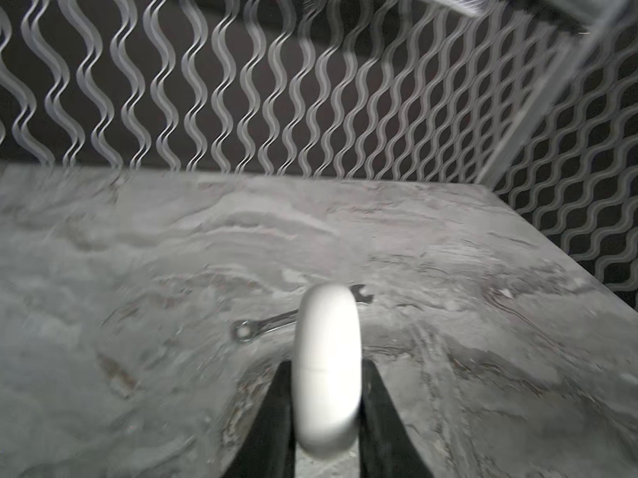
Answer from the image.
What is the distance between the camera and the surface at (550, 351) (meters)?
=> Estimated at 0.368 meters.
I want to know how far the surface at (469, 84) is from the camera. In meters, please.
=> 0.567 meters or so.
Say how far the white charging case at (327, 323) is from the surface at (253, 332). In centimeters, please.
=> My estimate is 22.8 centimeters.
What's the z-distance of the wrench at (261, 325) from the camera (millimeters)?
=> I'd say 297 millimeters.
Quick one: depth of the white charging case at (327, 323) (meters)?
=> That's 0.083 meters.
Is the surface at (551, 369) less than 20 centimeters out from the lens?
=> no
